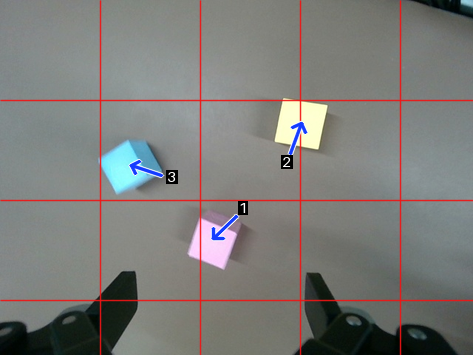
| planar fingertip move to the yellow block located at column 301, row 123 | 9.5 cm to the right, 12.0 cm up |
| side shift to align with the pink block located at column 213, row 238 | 2.9 cm to the left |
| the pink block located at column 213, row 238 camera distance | 43.3 cm |
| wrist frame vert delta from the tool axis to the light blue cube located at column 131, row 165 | 6.2 cm up |
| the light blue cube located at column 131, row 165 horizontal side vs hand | Left |
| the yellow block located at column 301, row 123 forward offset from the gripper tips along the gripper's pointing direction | 23.8 cm |
